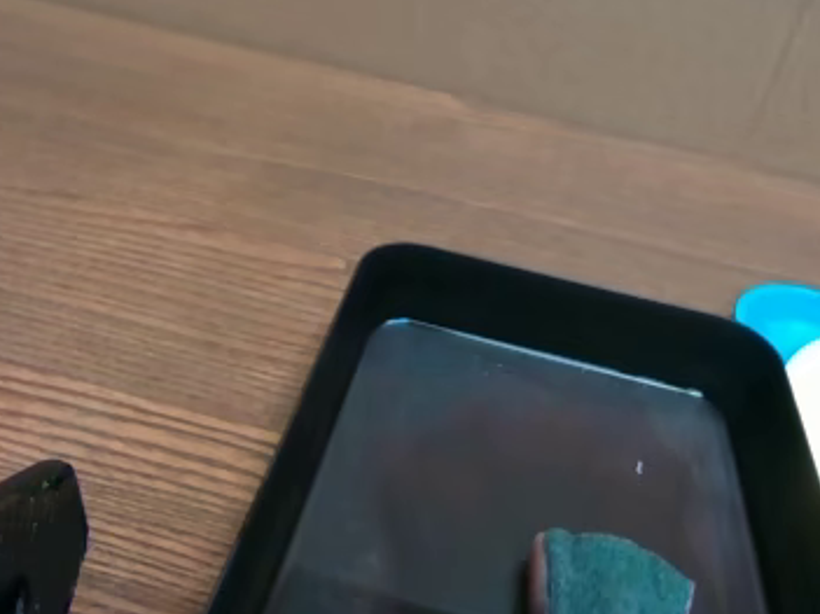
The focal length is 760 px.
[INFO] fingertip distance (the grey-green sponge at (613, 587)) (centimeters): 16.6
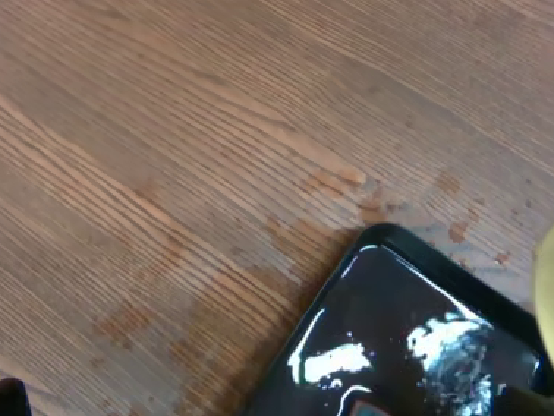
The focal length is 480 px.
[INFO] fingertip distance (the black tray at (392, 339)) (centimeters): 29.6
